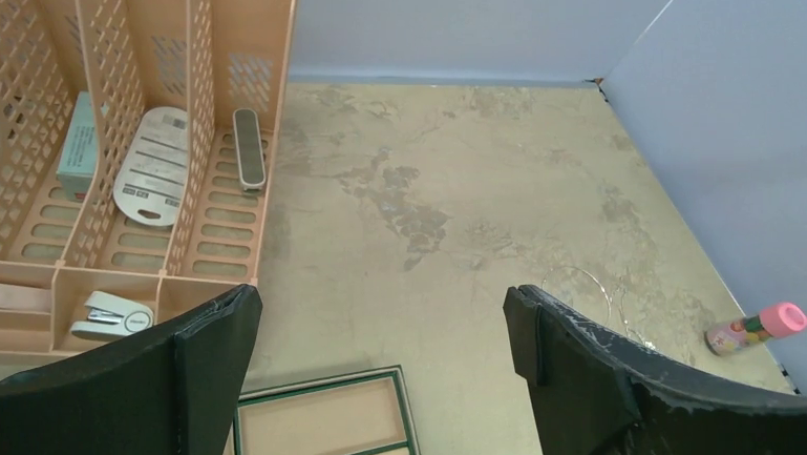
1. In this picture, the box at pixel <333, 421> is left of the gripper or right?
left
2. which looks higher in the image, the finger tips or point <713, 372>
the finger tips
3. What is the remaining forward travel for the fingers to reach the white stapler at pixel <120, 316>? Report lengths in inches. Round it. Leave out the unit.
5
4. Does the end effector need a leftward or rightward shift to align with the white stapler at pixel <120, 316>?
left
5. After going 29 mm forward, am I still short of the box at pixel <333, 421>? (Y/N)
Y
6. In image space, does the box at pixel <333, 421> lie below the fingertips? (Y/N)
Y
